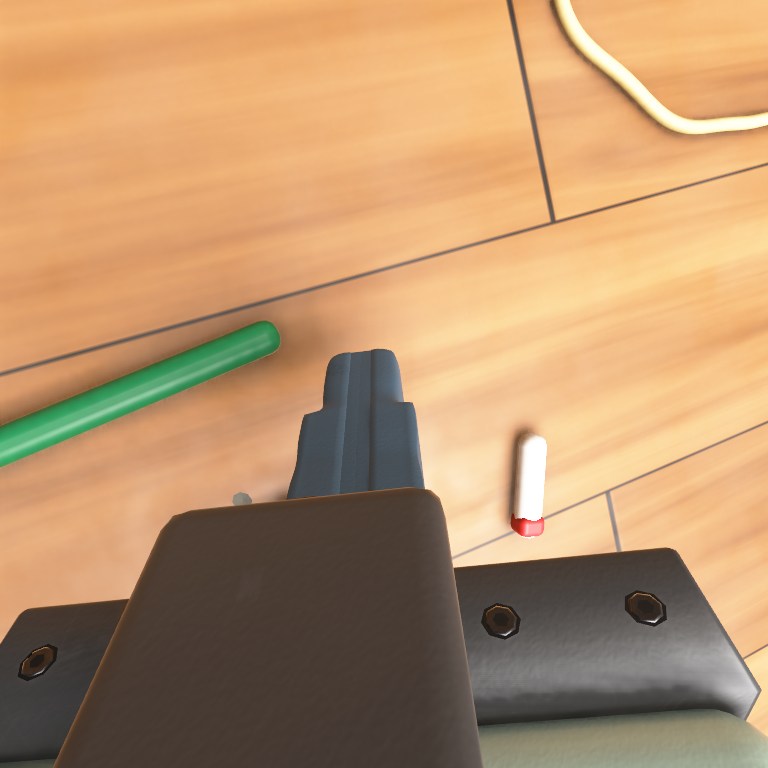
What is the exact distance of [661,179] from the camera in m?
0.219

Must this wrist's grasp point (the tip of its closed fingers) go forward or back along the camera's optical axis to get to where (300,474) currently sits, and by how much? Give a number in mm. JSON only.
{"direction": "back", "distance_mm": 51}

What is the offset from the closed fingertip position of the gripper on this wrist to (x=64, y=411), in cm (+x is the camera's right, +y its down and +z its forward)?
(-9.2, 0.7, -0.2)

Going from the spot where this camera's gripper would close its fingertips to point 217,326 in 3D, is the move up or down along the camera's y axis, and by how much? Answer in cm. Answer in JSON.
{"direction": "up", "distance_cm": 2.1}

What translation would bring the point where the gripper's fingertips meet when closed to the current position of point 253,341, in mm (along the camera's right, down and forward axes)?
(-38, -16, 11)

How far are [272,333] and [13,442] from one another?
8.3 centimetres

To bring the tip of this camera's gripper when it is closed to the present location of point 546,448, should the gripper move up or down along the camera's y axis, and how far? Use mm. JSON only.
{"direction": "down", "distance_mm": 25}

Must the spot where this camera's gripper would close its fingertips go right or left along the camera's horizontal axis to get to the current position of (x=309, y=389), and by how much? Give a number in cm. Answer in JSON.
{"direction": "left", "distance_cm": 2.2}

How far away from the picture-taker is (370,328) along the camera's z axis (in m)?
0.191

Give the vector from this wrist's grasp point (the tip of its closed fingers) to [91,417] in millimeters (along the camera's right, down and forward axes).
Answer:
(-85, 9, 0)

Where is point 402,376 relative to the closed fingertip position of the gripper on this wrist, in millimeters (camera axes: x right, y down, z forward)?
(12, -5, 38)

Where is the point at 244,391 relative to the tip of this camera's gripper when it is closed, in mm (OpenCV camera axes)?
(-44, 1, 23)

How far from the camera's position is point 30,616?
0.074 meters

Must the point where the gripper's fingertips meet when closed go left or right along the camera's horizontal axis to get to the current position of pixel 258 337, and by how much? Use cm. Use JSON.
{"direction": "left", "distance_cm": 3.7}

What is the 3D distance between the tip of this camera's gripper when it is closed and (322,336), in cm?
3.8

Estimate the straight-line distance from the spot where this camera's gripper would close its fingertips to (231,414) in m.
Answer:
0.054

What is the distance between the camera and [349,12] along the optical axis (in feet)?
0.578

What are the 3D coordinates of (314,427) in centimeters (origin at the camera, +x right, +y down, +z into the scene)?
(-1.6, 1.0, 12.0)
